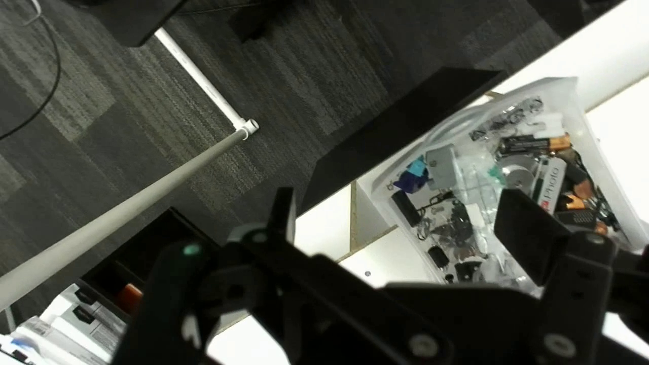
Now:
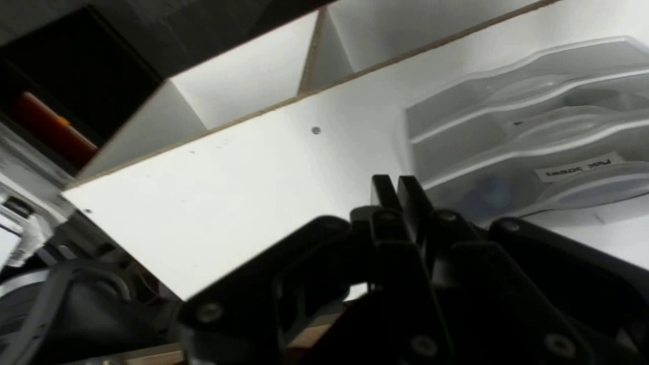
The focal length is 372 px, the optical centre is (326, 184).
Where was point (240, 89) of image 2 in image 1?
hidden
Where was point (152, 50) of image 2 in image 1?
[218, 231]
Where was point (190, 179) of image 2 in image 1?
hidden
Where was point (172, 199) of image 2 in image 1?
[264, 349]
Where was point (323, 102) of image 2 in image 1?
[369, 253]
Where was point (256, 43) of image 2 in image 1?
[307, 215]
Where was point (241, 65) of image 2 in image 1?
[297, 233]
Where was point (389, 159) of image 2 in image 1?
hidden
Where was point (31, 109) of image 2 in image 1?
[130, 297]
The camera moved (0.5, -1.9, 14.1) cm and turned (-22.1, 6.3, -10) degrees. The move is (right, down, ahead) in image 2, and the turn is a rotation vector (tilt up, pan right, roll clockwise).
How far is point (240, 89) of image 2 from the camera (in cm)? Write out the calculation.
In image 1: hidden, so can't triangulate
Estimated depth ≈ 65.4 cm
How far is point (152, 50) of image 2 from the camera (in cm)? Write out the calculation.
In image 1: (218, 231)
Lens distortion: small
With the camera's turn undone = (218, 231) rotated by (22.1, -6.3, 10) degrees = (173, 59)
Shift in x = 173 − 152 = 21 px
Pixels from centre = 173 − 326 = -153 px
Depth = (focal length × move right − pixels from centre × move ahead) / shift = (372 × 0.5 − (-153) × 14.1) / 21 = (186 − (-2157.3)) / 21 = 2343.3 / 21 = 111.6 cm
